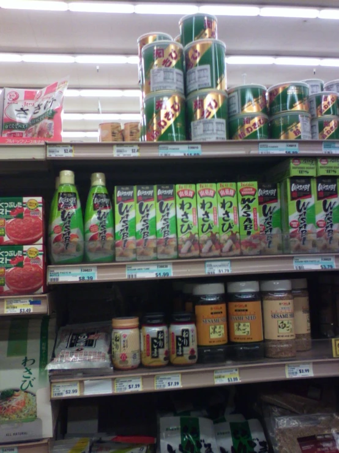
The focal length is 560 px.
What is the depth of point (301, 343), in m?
1.165
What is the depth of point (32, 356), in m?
1.124
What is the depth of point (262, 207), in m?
1.181
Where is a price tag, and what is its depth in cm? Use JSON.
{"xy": [72, 274], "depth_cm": 106.8}
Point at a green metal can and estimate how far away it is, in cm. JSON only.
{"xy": [205, 65], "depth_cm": 115.9}
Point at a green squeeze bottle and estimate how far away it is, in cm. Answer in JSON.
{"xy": [65, 222], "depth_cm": 111.0}
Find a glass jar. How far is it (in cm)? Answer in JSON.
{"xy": [278, 319], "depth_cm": 112.9}
